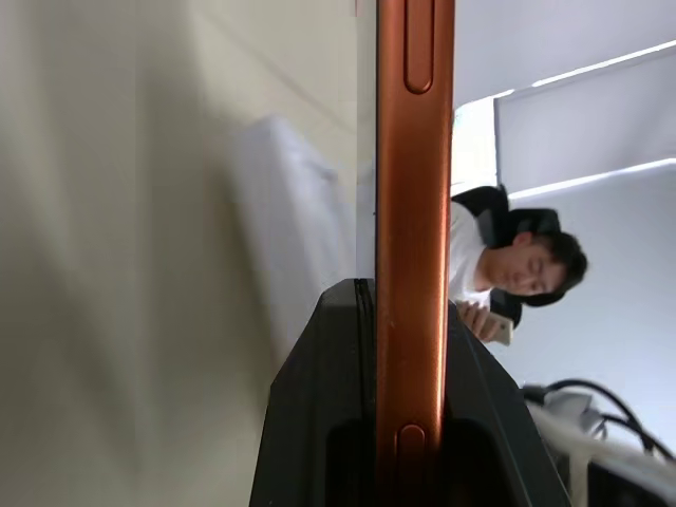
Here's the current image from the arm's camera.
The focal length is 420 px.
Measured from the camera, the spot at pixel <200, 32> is 18 cm away.
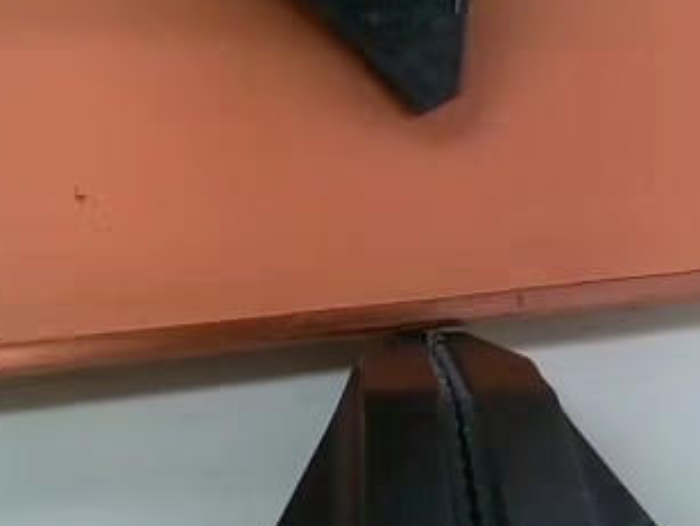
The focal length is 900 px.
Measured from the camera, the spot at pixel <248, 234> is 9 cm away.
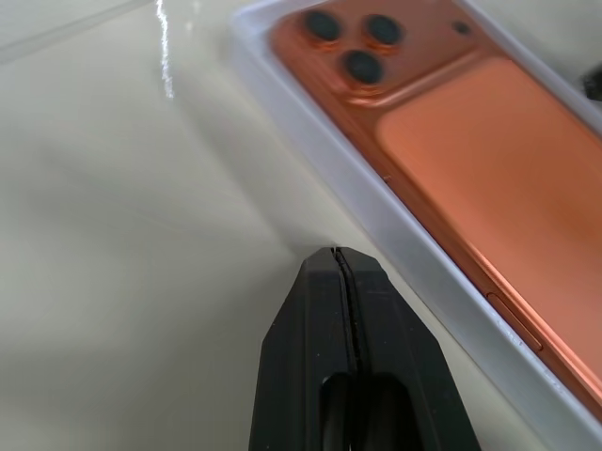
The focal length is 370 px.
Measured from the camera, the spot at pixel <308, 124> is 11 cm away.
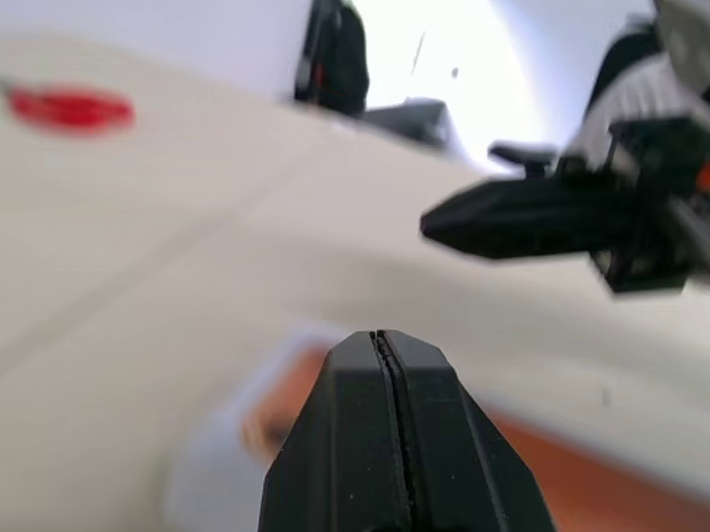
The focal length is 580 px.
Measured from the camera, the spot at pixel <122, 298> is 26 cm away.
